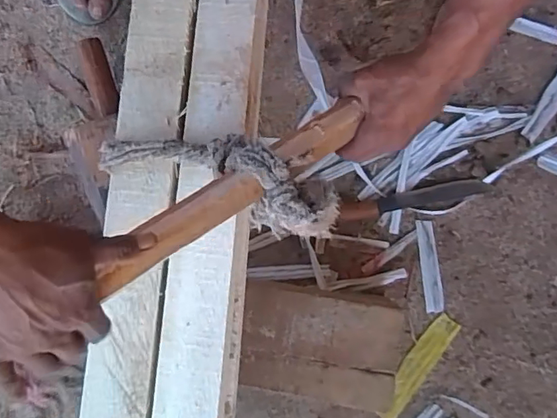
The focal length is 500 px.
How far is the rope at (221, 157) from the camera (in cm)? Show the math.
Edge pixels: (104, 141), (334, 229)
Actual size ≈ 23.4 cm
Size in pixels = √((334 − 104)² + (229 − 141)²) = 246 px
Depth = focal length × actual size / size in pixels = 500 × 23.4 / 246 = 47.6 cm
